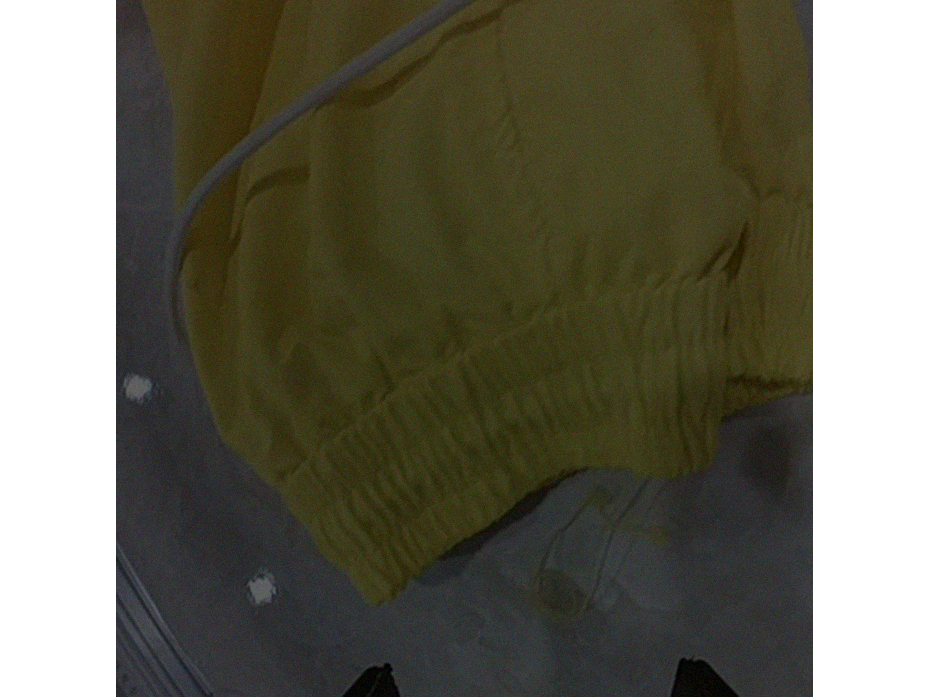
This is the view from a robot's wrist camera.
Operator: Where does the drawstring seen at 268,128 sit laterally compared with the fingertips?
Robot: 79 millimeters left
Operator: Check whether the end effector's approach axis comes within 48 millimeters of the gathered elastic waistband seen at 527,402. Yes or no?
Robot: Yes
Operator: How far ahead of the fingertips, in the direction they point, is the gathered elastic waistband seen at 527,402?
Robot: 73 millimeters
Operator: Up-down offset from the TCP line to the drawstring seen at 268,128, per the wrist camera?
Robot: 100 millimeters up
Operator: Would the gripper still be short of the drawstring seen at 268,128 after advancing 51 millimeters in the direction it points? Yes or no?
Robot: Yes
